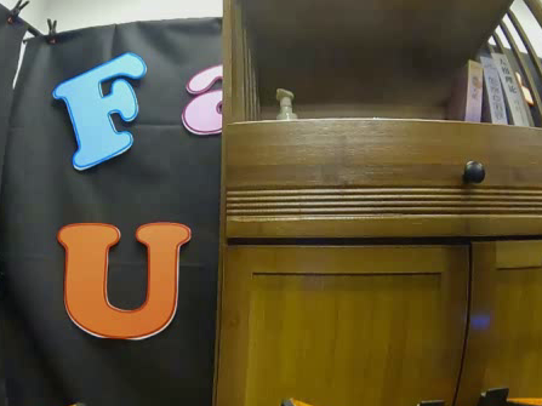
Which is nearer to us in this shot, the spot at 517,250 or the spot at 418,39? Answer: spot at 517,250
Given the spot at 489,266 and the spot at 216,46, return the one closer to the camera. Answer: spot at 489,266
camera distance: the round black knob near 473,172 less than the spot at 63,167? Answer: yes
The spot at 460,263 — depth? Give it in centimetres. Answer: 37.3
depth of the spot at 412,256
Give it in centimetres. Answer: 37.5
